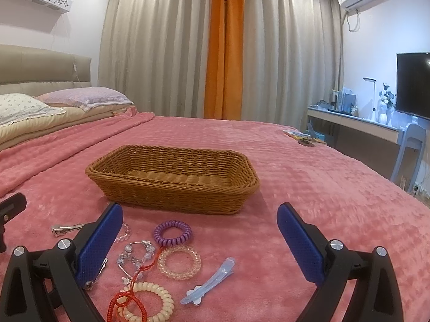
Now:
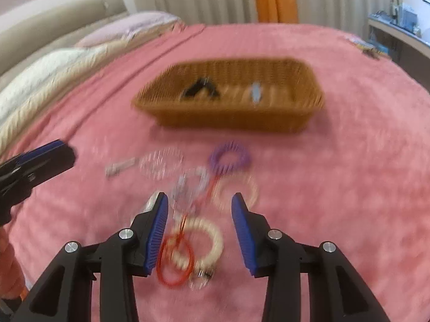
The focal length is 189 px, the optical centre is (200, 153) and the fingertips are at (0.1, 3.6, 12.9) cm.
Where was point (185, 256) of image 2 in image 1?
[137, 314]
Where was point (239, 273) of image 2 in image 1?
out of view
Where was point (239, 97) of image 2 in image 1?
[182, 181]
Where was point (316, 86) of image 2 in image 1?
[251, 174]
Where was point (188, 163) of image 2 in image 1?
[134, 235]
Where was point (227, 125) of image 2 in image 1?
[170, 205]
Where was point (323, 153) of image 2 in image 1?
[260, 228]
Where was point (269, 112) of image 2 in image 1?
[210, 192]
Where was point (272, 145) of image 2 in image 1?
[212, 223]
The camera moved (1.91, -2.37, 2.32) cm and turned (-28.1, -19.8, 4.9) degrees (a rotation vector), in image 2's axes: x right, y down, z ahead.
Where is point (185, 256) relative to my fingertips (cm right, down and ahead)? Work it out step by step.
In image 1: (137, 314)
Lens distortion: too large to triangulate
Depth by eye: about 16.0 cm
Right of the camera: about -1.5 cm
Down from the camera: about 9.8 cm
From the fingertips = (right, down, depth) - fingertips = (-1.5, 9.8, 16.0) - (0.1, 3.6, 12.9) = (-1.6, 6.2, 3.1) cm
Between the fingers? no
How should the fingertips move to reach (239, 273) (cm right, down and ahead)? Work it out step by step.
In image 1: out of view, so can't triangulate
Depth by eye: about 13.9 cm
Right of the camera: about 3.4 cm
Down from the camera: about 10.5 cm
From the fingertips = (right, down, depth) - fingertips = (3.4, 10.5, 13.9) - (0.1, 3.6, 12.9) = (3.3, 6.9, 1.0) cm
Between the fingers? no
